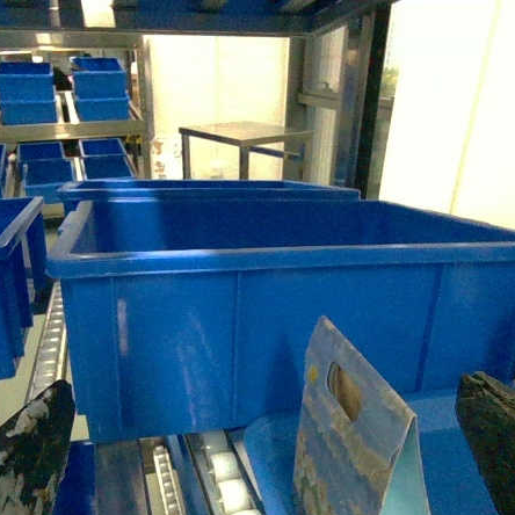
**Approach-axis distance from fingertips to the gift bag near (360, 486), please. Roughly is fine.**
8 cm.

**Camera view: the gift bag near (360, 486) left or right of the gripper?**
My answer: right.

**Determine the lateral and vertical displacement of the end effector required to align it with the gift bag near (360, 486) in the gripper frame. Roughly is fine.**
It's 6 cm right and 15 cm down.

